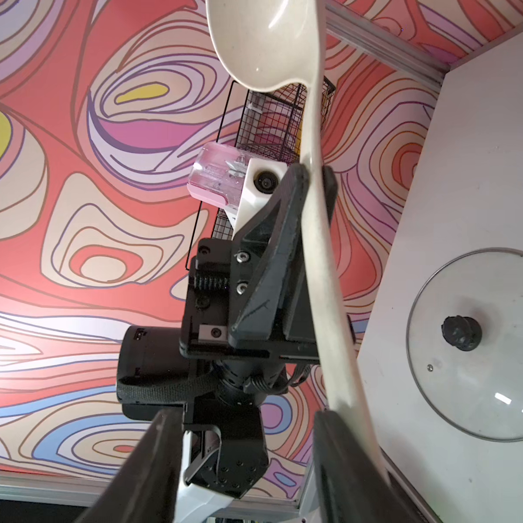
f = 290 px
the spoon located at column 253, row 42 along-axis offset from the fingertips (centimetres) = 17.4
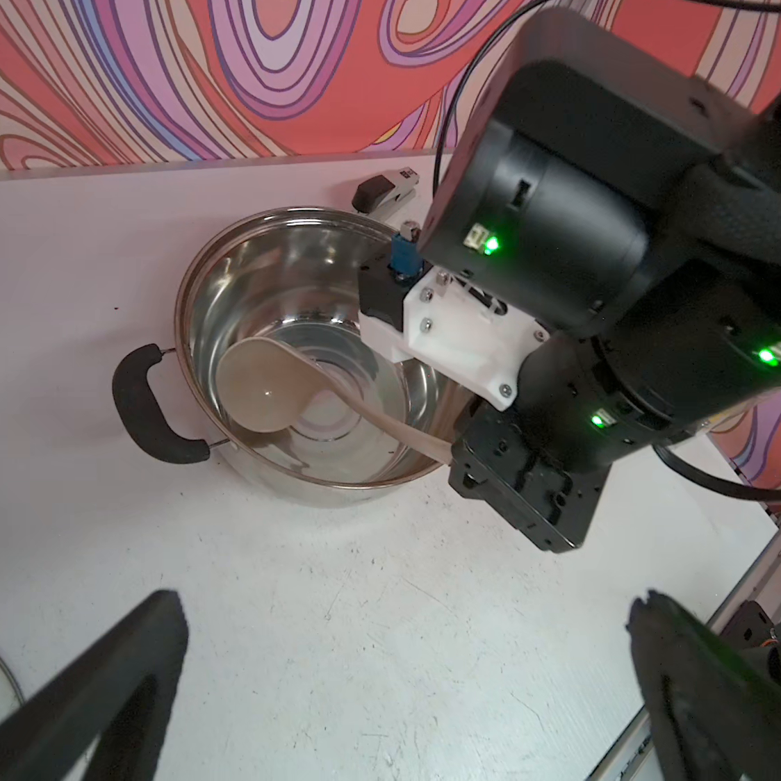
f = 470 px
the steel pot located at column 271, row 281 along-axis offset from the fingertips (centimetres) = 36.6
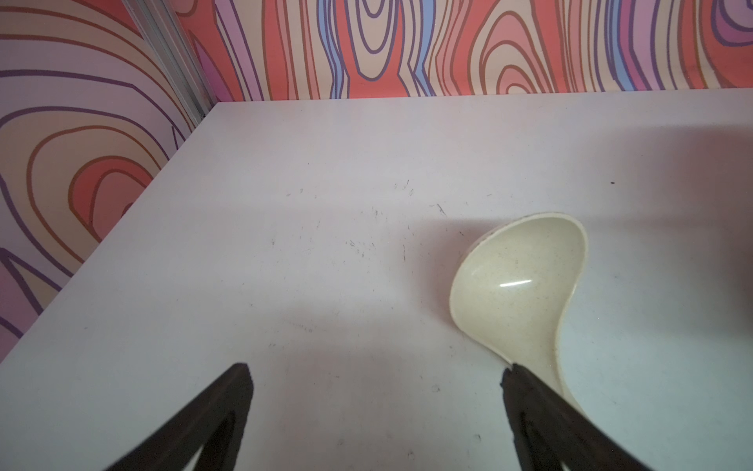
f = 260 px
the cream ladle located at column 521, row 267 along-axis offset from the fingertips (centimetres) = 8.6
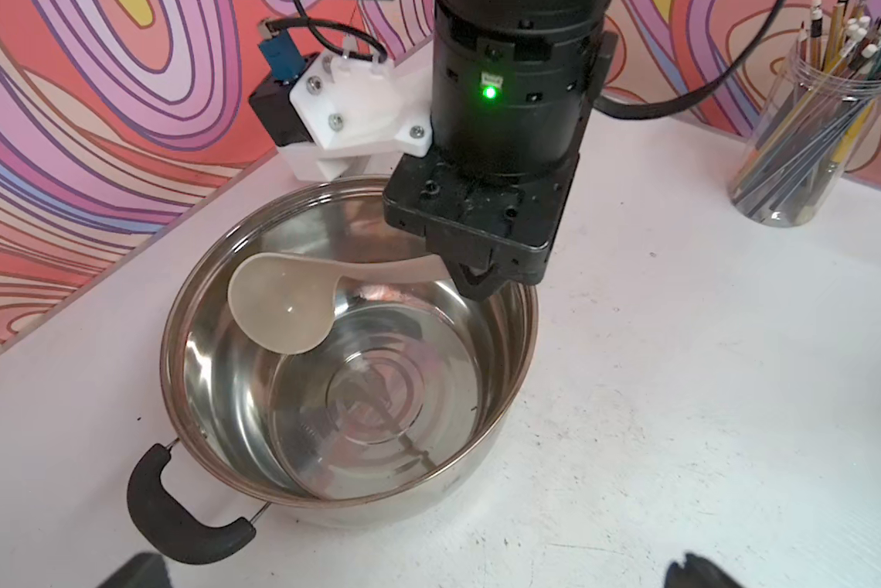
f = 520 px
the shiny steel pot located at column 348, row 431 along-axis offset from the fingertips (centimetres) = 27.6
